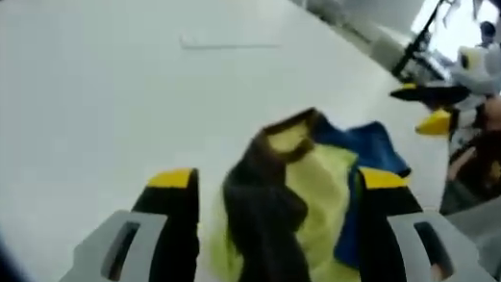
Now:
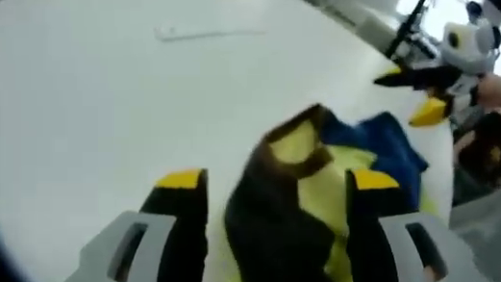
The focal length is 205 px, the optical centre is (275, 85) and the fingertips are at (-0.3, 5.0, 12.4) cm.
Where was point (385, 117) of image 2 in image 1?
[374, 126]
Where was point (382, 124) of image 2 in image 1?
[371, 131]
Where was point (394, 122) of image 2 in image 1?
[383, 131]
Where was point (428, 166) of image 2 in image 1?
[410, 171]
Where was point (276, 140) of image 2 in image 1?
[273, 133]
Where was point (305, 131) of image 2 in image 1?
[299, 130]
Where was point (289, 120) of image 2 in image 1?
[286, 119]
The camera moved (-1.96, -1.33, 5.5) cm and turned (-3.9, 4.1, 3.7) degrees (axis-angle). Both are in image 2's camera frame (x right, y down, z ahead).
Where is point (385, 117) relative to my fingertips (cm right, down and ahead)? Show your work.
Match in image 1: (374, 126)
Lens distortion: significant, but it mostly cancels in the depth
Without the rotation = (374, 126) rotated by (3.9, -4.1, -3.7) degrees = (357, 105)
Parallax in x = 357 − 385 = -28 px
Pixels from centre = 357 − 275 = 82 px
Depth = (focal length × move right − pixels from centre × move ahead) / parallax = (205 × (-1.96) − 82 × 5.5) / (-28) = (-401.8 − 451) / (-28) = -852.8 / (-28) = 30.5 cm
Right of the camera ≈ 18.4 cm
Down from the camera ≈ 5.5 cm
From the fingertips = (right, down, depth) − fingertips = (18.4, 5.5, 30.5) − (-0.3, 5.0, 12.4) = (18.7, 0.5, 18.1) cm
Is that point where the fingertips would close? no
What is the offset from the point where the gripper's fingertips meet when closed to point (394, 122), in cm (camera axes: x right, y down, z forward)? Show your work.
Match in image 1: (383, 131)
Lens distortion: too large to triangulate
Depth by eye ≈ 28.9 cm
Right of the camera ≈ 19.5 cm
Down from the camera ≈ 6.1 cm
From the fingertips = (right, down, depth) − fingertips = (19.5, 6.1, 28.9) − (-0.3, 5.0, 12.4) = (19.8, 1.1, 16.5) cm
Is that point where the fingertips would close? no
